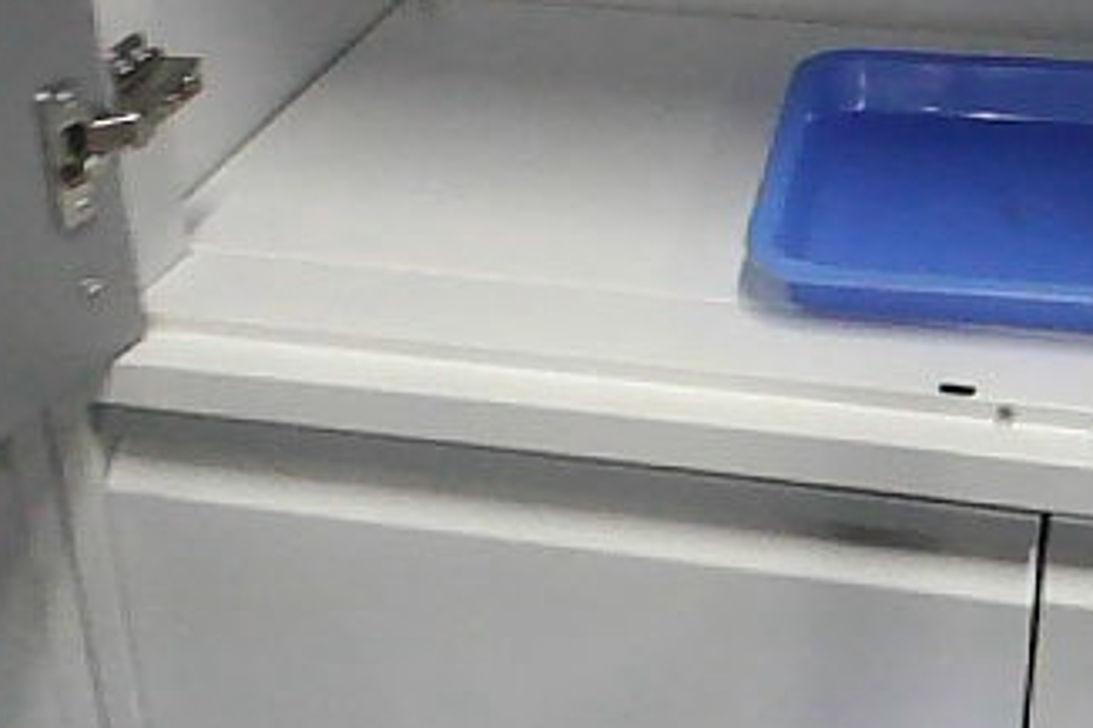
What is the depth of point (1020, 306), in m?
0.742
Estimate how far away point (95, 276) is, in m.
0.700
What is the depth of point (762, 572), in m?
0.733
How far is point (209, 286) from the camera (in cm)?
77.0
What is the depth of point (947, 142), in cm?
91.2
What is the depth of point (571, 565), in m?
0.754
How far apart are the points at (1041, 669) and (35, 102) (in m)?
0.483
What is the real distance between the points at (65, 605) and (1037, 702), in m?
0.487
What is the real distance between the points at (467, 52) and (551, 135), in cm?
13.3
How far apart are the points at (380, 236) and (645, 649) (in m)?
0.239
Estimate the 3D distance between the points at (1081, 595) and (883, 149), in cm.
28.7
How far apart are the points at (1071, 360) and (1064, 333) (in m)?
0.022
